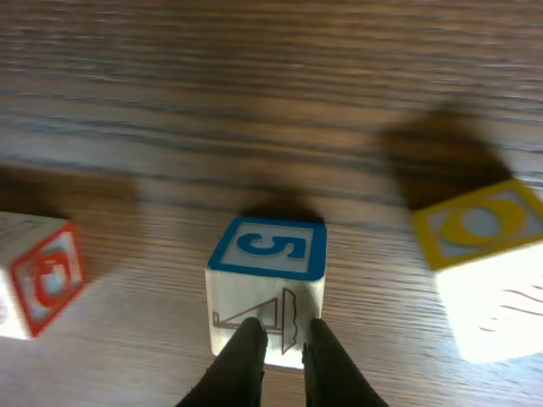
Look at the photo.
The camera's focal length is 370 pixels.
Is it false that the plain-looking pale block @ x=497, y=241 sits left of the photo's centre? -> yes
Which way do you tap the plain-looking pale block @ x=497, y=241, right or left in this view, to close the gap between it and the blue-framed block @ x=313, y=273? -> left
